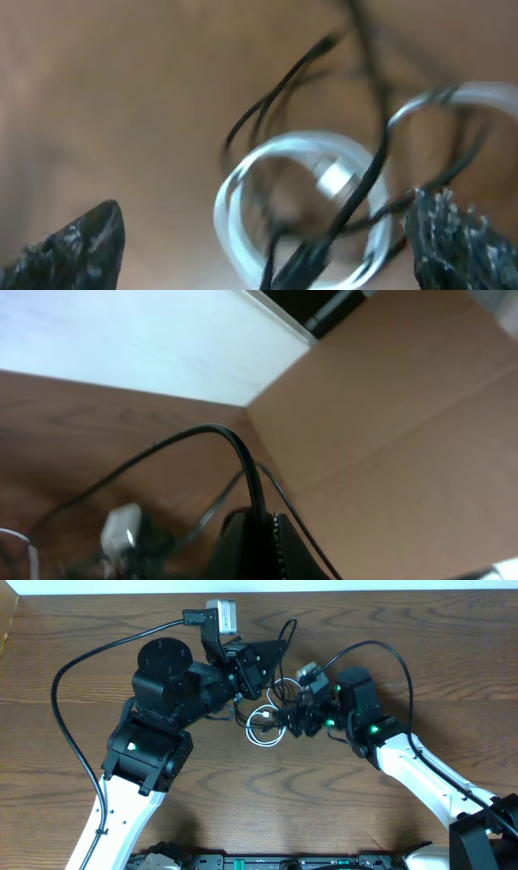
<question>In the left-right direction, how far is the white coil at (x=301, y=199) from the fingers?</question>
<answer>3.0 centimetres to the right</answer>
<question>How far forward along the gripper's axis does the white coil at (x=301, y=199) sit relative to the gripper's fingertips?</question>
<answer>12.9 centimetres</answer>
